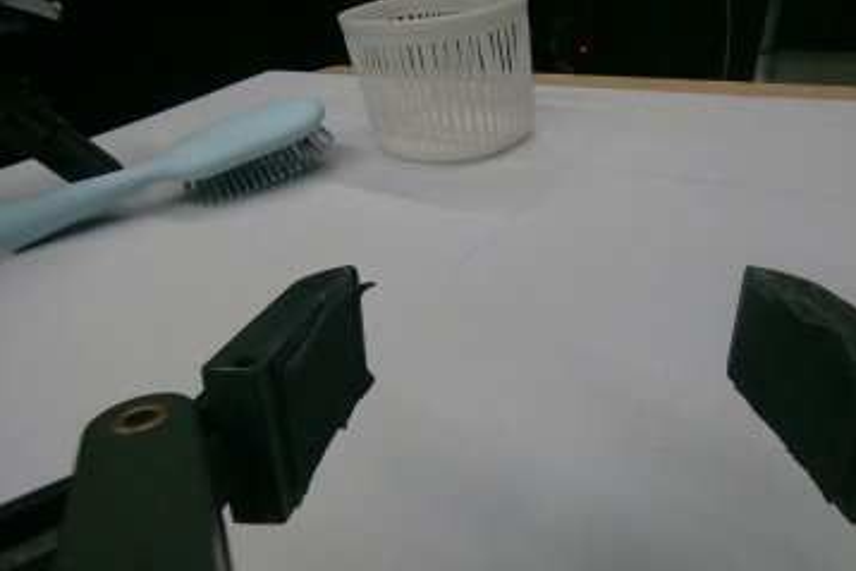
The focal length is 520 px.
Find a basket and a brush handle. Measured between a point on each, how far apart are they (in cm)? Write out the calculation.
Basket: pixel (438, 48), depth: about 30.7 cm
Brush handle: pixel (37, 216), depth: about 32.8 cm
Difference across the image: about 27.5 cm
Depth difference = 32.8 - 30.7 = 2.1 cm
Straight-line distance = sqrt(difference across the image^2 + depth difference^2) = sqrt(27.5^2 + 2.1^2) = 27.6 cm
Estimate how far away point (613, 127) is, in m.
0.379
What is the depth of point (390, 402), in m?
0.194
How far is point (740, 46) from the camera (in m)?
1.453
